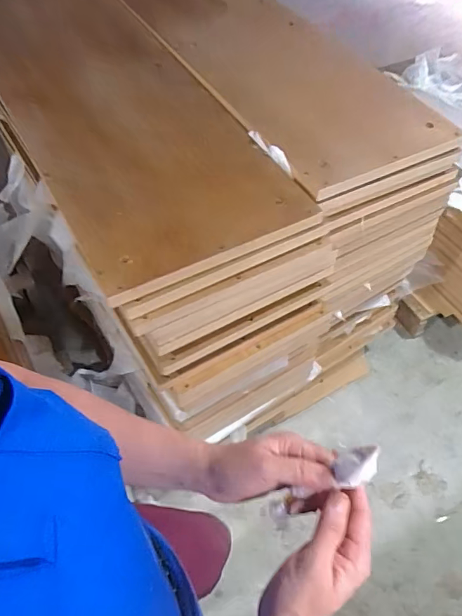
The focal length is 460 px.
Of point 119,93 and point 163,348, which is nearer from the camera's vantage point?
point 163,348

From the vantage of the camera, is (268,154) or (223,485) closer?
(223,485)

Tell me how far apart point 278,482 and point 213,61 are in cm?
110.6

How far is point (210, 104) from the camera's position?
1007 mm

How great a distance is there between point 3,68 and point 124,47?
265mm

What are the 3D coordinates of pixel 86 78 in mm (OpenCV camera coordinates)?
(-314, -502, 1059)

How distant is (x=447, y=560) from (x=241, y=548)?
586 mm

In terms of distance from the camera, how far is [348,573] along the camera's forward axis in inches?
12.46

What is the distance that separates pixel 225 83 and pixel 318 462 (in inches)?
40.34

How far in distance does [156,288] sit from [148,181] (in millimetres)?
262

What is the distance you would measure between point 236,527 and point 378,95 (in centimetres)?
117.4

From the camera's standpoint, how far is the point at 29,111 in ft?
3.21

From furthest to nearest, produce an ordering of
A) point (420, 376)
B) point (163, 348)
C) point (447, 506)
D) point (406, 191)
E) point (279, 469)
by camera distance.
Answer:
point (420, 376) > point (447, 506) > point (406, 191) > point (163, 348) > point (279, 469)

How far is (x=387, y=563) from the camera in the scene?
1208 millimetres

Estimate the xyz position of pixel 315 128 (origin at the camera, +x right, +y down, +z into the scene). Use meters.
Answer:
(0.192, -0.400, 1.041)

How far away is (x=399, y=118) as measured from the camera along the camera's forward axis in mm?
964

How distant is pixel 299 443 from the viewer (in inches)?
14.74

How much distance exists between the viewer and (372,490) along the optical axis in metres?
1.33

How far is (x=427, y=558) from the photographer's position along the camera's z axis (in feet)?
3.99

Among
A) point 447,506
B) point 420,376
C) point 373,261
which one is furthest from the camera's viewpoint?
point 420,376

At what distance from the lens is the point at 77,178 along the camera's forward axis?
2.798 ft

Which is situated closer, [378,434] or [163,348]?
[163,348]

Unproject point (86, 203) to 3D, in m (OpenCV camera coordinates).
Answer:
(-0.248, -0.179, 0.816)
